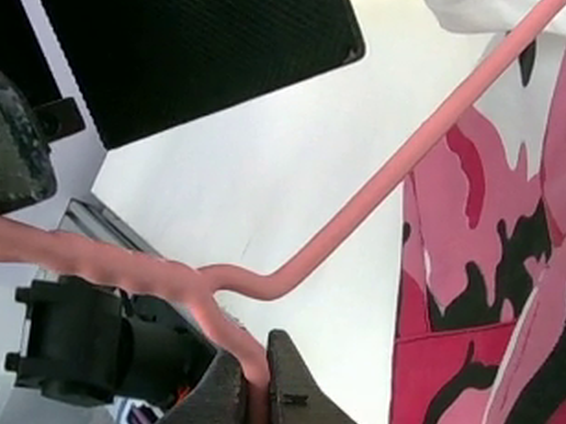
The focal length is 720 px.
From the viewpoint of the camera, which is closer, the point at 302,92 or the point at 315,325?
the point at 315,325

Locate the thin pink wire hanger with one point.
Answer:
(416, 153)

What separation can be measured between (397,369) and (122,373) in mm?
227

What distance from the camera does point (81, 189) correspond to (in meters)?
0.83

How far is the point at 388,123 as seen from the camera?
0.51 metres

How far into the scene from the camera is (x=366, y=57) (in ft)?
1.78

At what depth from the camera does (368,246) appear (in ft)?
1.59

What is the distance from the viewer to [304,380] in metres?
0.11

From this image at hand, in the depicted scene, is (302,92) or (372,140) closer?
(372,140)

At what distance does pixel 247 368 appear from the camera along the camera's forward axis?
119 millimetres

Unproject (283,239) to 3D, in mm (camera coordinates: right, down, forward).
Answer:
(0, 22, 549)

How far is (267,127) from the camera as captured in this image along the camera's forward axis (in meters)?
0.60

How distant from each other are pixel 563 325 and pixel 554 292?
0.44 inches

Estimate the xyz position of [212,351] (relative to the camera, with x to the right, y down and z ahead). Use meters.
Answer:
(-0.056, 0.110, 0.560)

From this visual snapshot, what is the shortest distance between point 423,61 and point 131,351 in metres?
0.30

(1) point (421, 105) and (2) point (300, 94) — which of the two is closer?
(1) point (421, 105)

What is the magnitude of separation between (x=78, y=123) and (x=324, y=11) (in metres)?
0.09

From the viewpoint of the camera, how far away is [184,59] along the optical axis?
146 millimetres
